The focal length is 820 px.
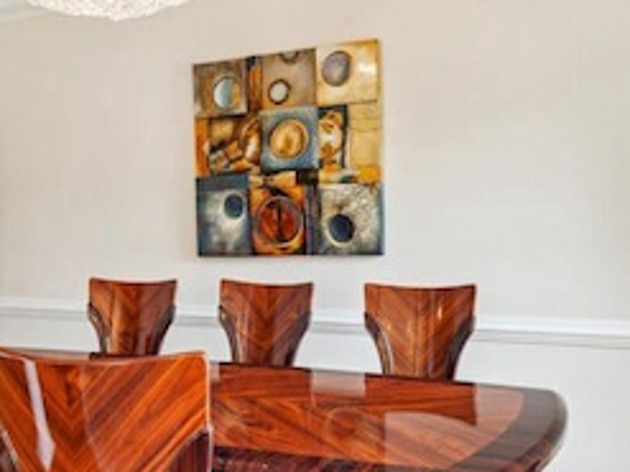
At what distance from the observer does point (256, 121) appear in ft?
13.0

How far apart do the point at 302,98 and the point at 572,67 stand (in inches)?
46.8

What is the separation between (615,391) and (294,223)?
5.10ft

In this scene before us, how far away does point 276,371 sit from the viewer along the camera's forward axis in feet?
8.14

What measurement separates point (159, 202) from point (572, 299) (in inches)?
82.0

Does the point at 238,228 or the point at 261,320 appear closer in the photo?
the point at 261,320

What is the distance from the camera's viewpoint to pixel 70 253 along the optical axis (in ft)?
14.8

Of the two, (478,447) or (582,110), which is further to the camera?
(582,110)

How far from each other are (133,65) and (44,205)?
0.97 metres

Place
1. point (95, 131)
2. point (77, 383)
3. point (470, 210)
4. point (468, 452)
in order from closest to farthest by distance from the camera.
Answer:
point (77, 383)
point (468, 452)
point (470, 210)
point (95, 131)

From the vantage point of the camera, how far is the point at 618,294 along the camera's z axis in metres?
3.37

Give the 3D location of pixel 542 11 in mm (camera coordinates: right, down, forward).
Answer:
(935, -935, 3494)

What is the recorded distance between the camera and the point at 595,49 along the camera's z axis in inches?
134

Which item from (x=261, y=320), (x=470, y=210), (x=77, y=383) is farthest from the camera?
(x=470, y=210)

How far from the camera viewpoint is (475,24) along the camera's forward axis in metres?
3.60

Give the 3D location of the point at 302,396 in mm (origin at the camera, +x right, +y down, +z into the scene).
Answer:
(-38, 418, 2122)

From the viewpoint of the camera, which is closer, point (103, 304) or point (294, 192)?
point (103, 304)

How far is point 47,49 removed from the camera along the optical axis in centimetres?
455

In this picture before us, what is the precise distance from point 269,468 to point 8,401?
526 mm

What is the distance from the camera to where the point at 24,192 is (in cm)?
463

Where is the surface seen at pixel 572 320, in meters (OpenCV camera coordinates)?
(1.05, 0.35, 3.43)

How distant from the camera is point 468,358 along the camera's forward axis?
360cm

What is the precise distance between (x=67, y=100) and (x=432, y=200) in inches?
85.2
